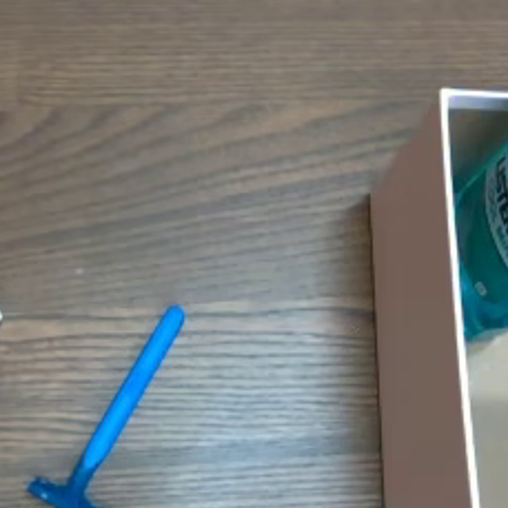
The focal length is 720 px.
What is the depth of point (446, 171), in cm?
29.6
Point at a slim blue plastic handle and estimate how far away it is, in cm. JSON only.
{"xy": [165, 333], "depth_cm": 36.3}
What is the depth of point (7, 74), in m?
0.412
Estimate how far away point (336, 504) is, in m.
0.355
